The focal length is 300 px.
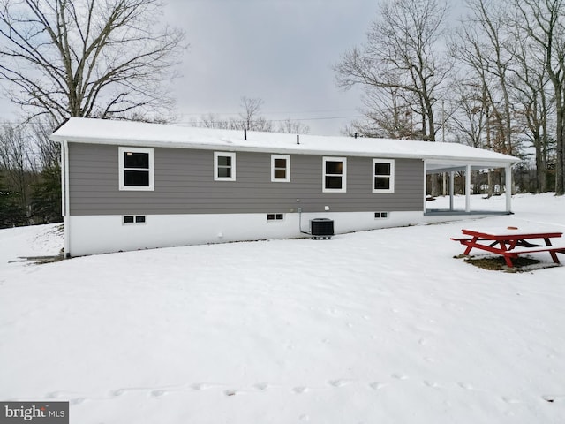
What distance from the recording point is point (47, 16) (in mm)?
14336

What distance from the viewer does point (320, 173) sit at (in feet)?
35.7

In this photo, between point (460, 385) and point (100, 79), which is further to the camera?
point (100, 79)

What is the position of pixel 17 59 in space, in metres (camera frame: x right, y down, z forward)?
(-12.38, -7.11, 14.09)

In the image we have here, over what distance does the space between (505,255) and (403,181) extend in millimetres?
6380

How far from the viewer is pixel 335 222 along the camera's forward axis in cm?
1113

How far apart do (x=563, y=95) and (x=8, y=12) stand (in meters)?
30.8

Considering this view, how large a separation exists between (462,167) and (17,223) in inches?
1159

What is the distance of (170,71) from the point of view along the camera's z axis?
1656 cm

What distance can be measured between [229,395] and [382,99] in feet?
88.9

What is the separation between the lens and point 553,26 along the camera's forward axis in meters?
18.7

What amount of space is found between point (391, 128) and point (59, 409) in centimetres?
2513

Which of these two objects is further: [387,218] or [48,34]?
[48,34]

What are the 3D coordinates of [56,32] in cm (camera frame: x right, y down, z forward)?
(-1106, -881, 1481)

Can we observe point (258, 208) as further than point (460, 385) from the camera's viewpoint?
Yes

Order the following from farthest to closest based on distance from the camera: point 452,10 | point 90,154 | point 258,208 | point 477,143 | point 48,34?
point 477,143, point 452,10, point 48,34, point 258,208, point 90,154

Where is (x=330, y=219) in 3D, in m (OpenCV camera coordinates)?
(1.72, 0.27, 10.82)

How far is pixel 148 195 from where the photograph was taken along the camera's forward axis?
915 centimetres

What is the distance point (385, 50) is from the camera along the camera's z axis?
22938 mm

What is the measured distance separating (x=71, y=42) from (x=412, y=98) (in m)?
22.5

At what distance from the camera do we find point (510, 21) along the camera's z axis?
20.6 m

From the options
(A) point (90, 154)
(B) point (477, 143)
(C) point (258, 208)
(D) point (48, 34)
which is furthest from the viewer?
(B) point (477, 143)

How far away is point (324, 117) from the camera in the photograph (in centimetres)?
3309
